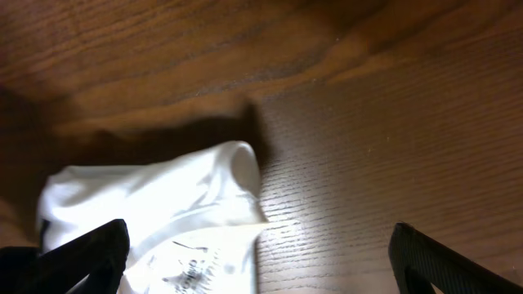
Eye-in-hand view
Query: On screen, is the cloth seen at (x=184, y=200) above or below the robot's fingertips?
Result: above
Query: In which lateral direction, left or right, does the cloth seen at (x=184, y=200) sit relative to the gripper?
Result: left
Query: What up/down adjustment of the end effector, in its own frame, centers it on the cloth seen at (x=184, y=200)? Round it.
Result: 4cm down
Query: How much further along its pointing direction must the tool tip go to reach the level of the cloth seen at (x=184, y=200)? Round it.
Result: 8cm
